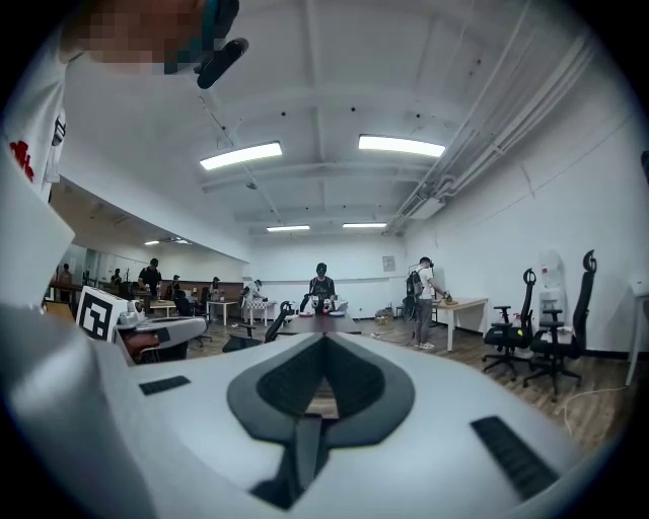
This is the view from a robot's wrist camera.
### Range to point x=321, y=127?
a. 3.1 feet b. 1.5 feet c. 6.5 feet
c

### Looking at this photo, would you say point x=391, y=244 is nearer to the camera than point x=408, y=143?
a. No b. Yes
a

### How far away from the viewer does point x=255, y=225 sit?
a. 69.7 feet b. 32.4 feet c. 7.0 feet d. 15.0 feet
d

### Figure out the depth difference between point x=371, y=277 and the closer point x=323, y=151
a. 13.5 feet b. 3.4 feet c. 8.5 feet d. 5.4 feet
c

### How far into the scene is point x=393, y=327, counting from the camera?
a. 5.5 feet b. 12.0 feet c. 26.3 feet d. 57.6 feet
b

